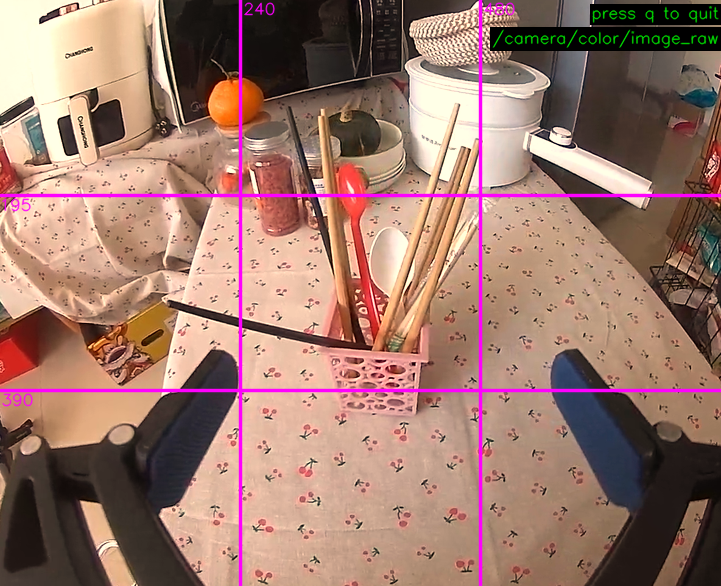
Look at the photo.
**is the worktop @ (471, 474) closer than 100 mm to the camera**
Nope.

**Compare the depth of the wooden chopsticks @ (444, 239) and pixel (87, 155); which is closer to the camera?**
The wooden chopsticks @ (444, 239).

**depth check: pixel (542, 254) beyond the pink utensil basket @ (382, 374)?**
Yep.

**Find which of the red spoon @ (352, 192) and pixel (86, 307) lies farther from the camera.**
Pixel (86, 307).

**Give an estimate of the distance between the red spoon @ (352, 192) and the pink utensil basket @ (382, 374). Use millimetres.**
144 mm.

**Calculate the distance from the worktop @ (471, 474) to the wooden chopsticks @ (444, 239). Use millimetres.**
192 mm.

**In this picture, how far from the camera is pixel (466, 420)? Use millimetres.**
309 mm.

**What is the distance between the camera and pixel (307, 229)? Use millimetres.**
506 mm.

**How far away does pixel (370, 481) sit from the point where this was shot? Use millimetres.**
277 mm.

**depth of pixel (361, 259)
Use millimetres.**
288 mm.

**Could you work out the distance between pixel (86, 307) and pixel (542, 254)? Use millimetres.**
777 mm.

